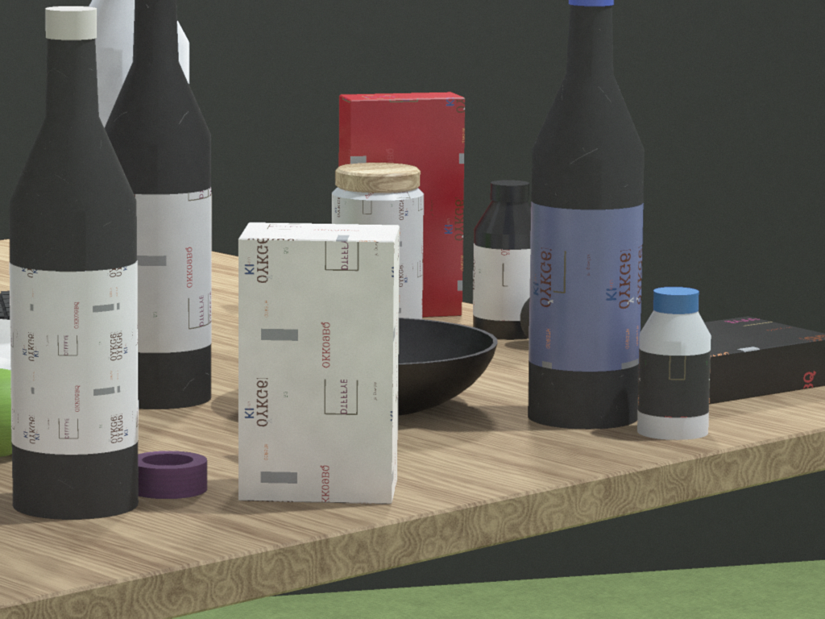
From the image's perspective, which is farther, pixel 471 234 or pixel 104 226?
pixel 471 234

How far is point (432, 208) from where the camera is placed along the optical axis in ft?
8.356

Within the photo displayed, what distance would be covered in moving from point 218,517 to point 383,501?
10.4cm

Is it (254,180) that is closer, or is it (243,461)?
(243,461)

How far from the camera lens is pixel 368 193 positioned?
8.086ft

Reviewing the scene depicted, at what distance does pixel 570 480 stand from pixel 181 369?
0.331 meters

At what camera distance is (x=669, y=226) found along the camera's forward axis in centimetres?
497.0

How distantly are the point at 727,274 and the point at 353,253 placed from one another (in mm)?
3131

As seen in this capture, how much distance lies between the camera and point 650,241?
16.293 feet

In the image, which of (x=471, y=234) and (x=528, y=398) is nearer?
(x=528, y=398)

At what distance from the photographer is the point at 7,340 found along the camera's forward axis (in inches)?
94.10

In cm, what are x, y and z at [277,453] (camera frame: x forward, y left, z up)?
(194.9, 8.2, -8.8)

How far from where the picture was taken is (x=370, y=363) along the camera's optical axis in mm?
1936

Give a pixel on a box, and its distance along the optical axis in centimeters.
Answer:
(318,363), 193.8 centimeters

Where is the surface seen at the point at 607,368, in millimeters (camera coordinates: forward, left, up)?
(2159, -132, -40)

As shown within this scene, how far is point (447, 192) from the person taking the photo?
254.8cm

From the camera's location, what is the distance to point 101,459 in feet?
6.250

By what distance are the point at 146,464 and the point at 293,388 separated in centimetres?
10.6
